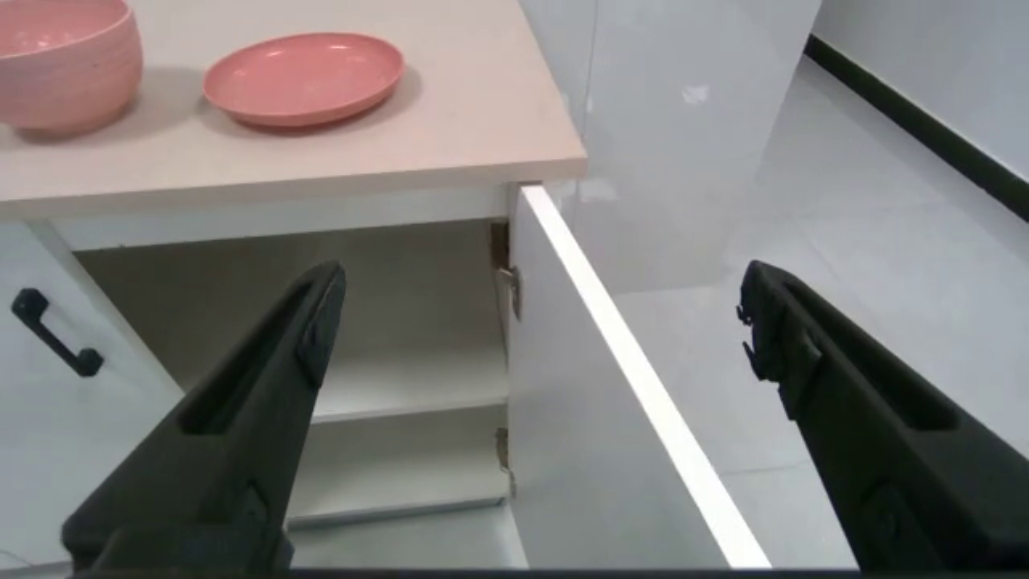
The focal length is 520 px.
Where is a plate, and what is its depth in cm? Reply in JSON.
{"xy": [303, 76], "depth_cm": 47.2}
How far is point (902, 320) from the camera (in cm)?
129.1
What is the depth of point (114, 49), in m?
0.388
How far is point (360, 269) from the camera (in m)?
0.795
